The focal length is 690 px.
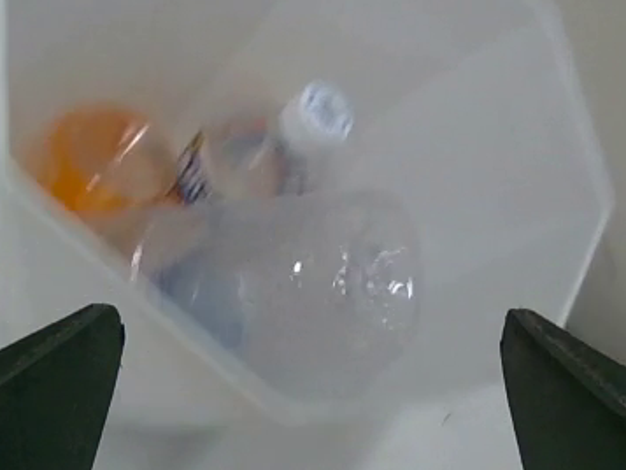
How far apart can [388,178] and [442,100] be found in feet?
0.160

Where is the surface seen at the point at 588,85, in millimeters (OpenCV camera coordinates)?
(221, -120, 546)

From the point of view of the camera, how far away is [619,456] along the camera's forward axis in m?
0.086

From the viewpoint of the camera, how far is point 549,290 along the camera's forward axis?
0.253 metres

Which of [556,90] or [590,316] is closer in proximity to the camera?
[556,90]

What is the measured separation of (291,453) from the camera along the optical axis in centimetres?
46.7

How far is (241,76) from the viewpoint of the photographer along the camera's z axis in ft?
1.172

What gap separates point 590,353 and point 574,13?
472 mm

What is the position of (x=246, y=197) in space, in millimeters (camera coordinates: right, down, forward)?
(-33, -19, 343)

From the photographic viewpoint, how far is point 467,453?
53.7 cm

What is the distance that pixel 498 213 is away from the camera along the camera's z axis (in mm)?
298

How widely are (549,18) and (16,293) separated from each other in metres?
0.326

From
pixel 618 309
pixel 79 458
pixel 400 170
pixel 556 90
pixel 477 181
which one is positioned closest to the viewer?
pixel 79 458

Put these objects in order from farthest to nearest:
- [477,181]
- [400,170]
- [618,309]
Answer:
[618,309]
[400,170]
[477,181]

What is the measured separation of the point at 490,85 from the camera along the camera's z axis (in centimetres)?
29.8

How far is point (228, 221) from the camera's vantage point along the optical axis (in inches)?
13.85

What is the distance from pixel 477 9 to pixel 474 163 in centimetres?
6.6

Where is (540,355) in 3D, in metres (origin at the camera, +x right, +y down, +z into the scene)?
(0.040, 0.021, 0.120)

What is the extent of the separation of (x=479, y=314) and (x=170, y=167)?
0.565ft

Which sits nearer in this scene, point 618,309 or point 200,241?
point 200,241

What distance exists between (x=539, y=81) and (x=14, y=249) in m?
0.314

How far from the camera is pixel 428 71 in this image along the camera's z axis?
0.314m

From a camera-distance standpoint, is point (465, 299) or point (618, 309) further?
point (618, 309)
